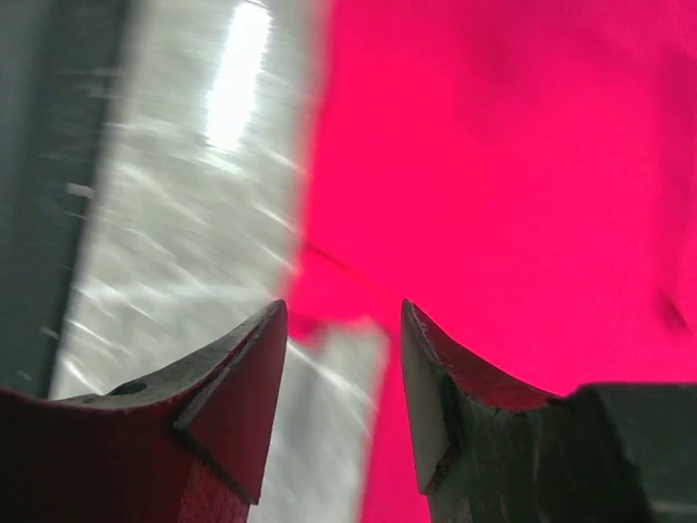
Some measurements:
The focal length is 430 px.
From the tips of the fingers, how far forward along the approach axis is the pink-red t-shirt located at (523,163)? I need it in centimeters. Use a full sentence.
Ignoring sideways offset, the pink-red t-shirt located at (523,163) is ahead of the fingertips along the tool axis by 12.5 centimeters.
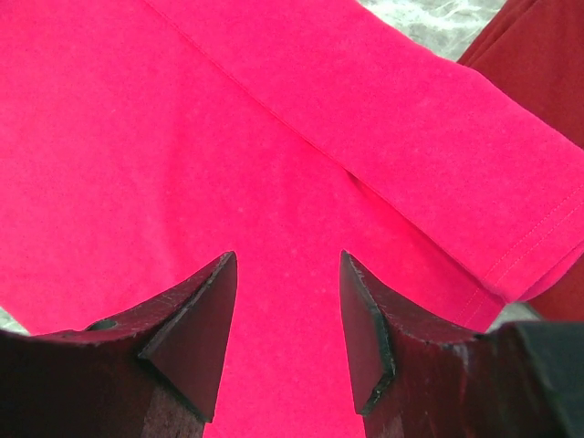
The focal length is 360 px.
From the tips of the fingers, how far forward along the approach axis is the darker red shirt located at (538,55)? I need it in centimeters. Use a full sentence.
Ignoring sideways offset, the darker red shirt located at (538,55) is ahead of the fingertips along the tool axis by 13.4 centimeters.
